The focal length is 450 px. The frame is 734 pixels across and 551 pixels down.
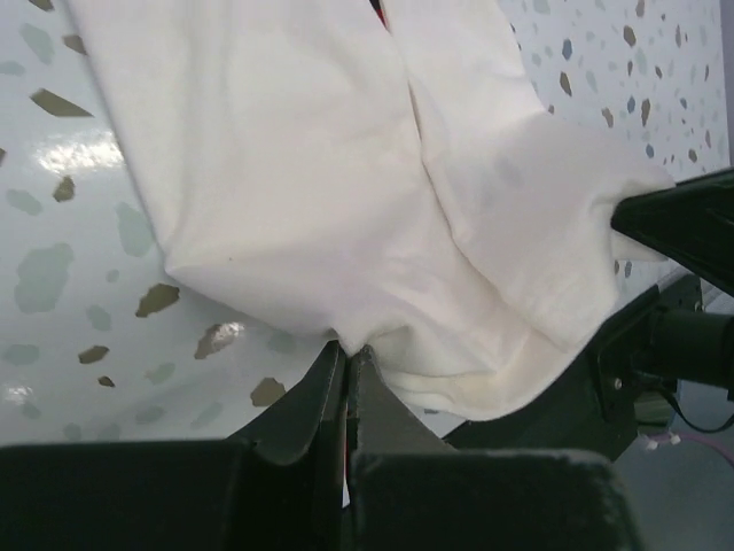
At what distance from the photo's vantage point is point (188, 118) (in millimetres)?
187

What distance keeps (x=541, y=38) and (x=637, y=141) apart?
0.494 ft

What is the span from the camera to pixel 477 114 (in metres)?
0.268

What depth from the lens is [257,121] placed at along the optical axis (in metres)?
0.204

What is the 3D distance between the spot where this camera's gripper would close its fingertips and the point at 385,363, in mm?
33

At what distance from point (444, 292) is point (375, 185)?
0.067m

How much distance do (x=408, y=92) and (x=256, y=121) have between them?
8.7 cm

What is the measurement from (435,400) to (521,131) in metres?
0.168

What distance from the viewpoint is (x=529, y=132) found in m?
0.263

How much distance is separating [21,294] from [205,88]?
4.25 inches

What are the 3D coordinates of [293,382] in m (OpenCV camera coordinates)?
(-0.041, 0.052, 0.224)

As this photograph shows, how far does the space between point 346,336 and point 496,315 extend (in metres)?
0.102

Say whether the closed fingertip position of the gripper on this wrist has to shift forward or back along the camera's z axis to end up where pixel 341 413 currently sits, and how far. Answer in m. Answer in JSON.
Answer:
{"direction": "back", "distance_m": 0.058}

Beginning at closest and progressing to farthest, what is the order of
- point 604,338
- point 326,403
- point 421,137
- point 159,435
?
point 326,403 → point 159,435 → point 421,137 → point 604,338

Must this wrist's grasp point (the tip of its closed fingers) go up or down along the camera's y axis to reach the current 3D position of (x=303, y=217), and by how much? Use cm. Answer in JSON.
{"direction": "up", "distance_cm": 5.4}

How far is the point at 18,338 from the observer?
0.533 feet

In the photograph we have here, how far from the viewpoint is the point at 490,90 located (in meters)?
0.272

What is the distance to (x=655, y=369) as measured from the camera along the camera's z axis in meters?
0.396

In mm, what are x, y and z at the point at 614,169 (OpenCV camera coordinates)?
(107, -49, 199)

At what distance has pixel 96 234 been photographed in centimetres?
17.4

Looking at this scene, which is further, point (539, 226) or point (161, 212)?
point (539, 226)

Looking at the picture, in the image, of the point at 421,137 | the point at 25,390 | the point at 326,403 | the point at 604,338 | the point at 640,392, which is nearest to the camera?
the point at 326,403

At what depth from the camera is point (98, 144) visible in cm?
17.3

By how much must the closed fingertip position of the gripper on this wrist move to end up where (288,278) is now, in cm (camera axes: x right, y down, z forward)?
(-2.8, -2.5, 4.1)

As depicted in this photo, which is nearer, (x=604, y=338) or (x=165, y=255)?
(x=165, y=255)

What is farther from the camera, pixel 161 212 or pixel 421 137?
pixel 421 137

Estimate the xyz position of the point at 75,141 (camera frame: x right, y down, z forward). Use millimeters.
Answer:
(-114, -52, 169)
